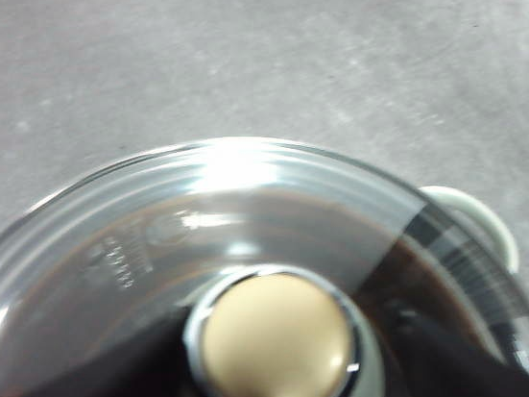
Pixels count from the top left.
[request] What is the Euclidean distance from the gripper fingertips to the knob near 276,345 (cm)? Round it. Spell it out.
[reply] Two centimetres.
